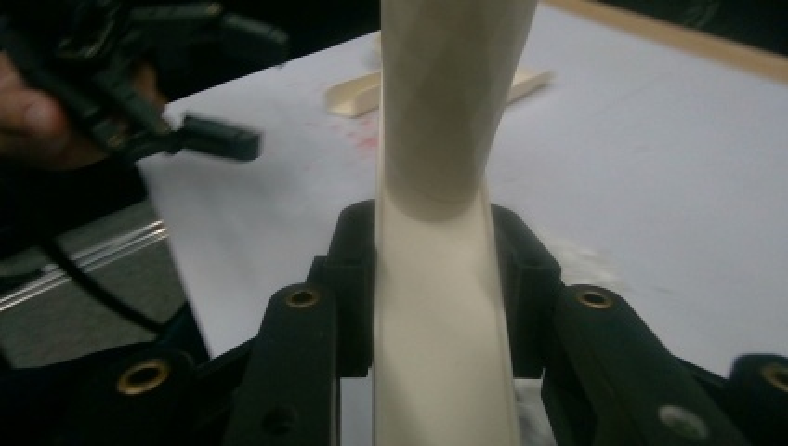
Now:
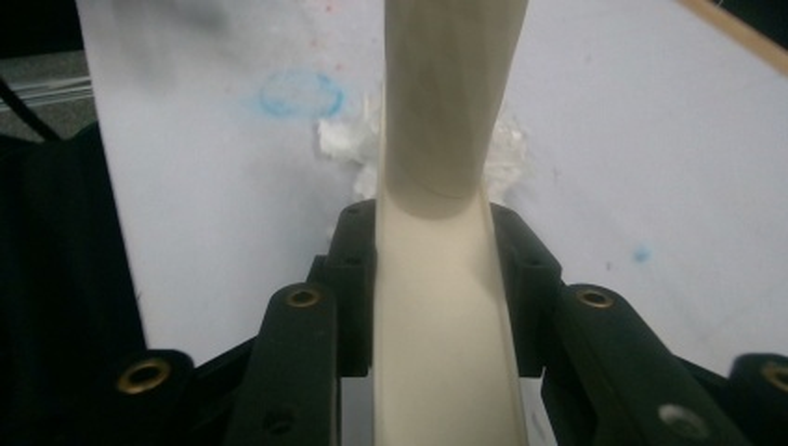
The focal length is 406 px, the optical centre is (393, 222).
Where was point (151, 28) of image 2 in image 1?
[230, 234]
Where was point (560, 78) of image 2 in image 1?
[622, 178]
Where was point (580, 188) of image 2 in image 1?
[695, 304]
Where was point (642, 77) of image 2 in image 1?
[703, 151]
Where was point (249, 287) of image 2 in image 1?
out of view
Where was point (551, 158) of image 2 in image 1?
[650, 276]
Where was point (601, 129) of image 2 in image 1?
[687, 225]
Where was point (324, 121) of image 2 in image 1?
hidden
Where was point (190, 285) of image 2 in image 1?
out of view
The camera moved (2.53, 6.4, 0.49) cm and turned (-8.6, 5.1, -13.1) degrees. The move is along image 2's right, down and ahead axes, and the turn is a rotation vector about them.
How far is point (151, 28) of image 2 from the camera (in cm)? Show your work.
In image 1: (230, 234)
Lens distortion: small
With the camera's turn undone = (230, 234) rotated by (8.6, -5.1, 13.1) degrees = (193, 129)
Parallax in y = 129 - 28 = 101 px
Pixels from centre = 129 - 222 = -93 px
Depth = (focal length * move down - pixels from centre * move ahead) / parallax = (406 * 6.4 - (-93) * 0.49) / 101 = (2598.4 - (-45.57)) / 101 = 2643.97 / 101 = 26.2 cm
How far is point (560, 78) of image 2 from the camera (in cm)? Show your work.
In image 1: (622, 178)
Lens distortion: small
With the camera's turn undone = (622, 178) rotated by (8.6, -5.1, 13.1) degrees = (591, 167)
Parallax in y = 167 - 78 = 89 px
Pixels from centre = 167 - 222 = -55 px
Depth = (focal length * move down - pixels from centre * move ahead) / parallax = (406 * 6.4 - (-55) * 0.49) / 89 = (2598.4 - (-26.95)) / 89 = 2625.35 / 89 = 29.5 cm
